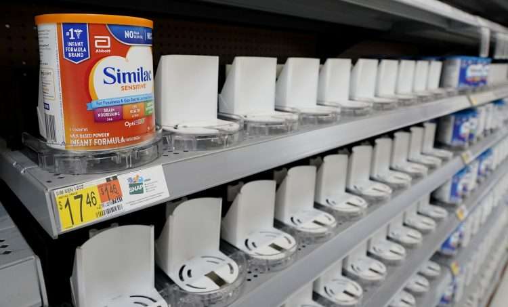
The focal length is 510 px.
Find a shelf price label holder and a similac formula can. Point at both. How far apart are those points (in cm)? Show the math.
Shelf price label holder: at (109, 196), depth: about 46.0 cm
Similac formula can: at (96, 81), depth: about 45.2 cm
Offset across the image: about 10.3 cm
Depth offset = 46.0 - 45.2 = 0.8 cm
Total distance = sqrt(offset across the image^2 + depth offset^2) = sqrt(10.3^2 + 0.8^2) = 10.3 cm
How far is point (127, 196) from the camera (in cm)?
47.2
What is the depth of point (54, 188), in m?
0.435
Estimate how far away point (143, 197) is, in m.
0.485
